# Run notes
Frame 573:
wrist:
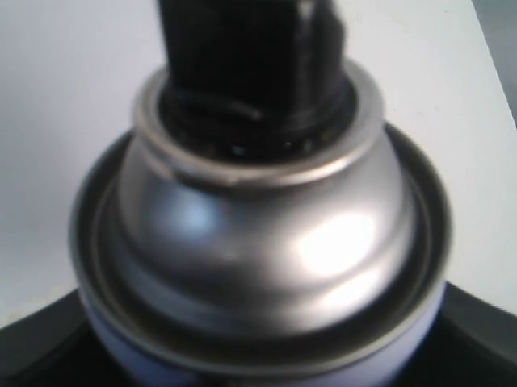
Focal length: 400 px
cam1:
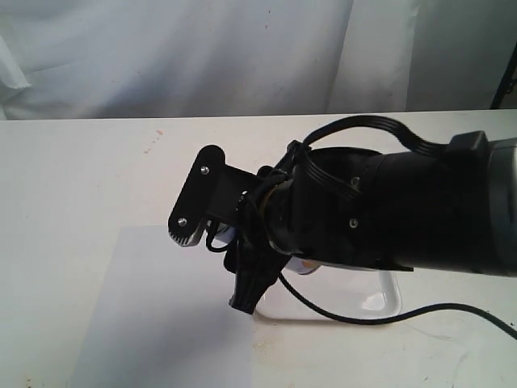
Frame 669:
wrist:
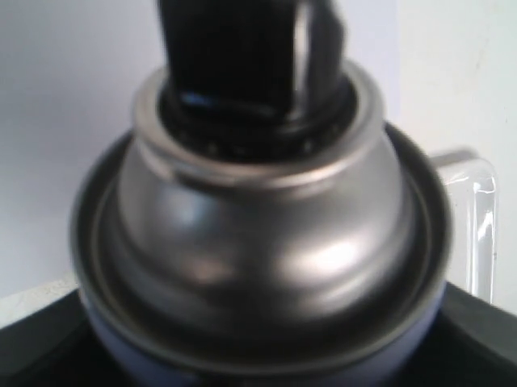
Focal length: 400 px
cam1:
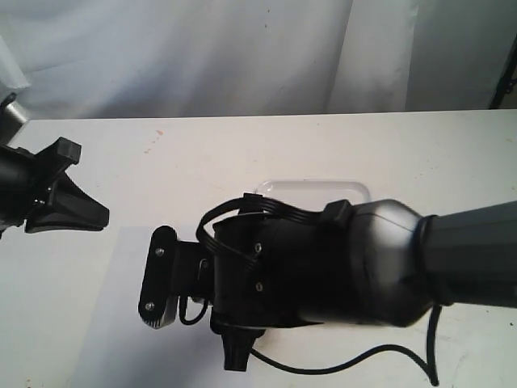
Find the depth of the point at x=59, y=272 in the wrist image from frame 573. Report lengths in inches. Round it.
8 inches.
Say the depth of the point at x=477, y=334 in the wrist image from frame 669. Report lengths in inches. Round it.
3 inches.
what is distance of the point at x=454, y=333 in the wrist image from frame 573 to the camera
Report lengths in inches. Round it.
3 inches.
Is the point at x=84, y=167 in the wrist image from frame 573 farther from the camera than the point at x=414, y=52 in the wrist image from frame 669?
Nope.
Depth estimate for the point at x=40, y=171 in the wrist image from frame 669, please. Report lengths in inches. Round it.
6 inches.
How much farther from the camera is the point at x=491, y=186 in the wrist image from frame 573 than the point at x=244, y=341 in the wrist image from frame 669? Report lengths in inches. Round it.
15 inches.
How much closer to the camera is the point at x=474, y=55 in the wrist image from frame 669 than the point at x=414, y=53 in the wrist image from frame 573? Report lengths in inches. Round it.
4 inches.
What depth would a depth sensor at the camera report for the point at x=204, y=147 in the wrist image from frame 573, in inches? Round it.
3 inches.
